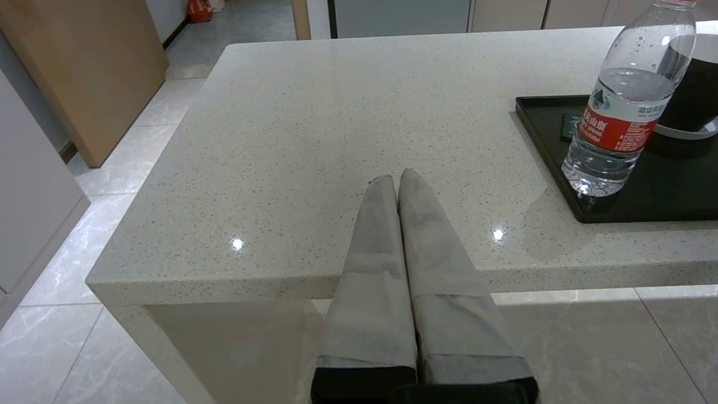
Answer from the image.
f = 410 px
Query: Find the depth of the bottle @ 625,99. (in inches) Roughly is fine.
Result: 14 in
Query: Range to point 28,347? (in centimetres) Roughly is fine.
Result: 130 cm
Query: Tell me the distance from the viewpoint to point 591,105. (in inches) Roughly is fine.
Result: 16 in
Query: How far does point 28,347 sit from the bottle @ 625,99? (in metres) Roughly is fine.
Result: 1.73 m
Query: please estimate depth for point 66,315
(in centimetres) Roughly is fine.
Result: 138 cm
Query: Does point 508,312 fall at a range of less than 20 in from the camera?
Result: No
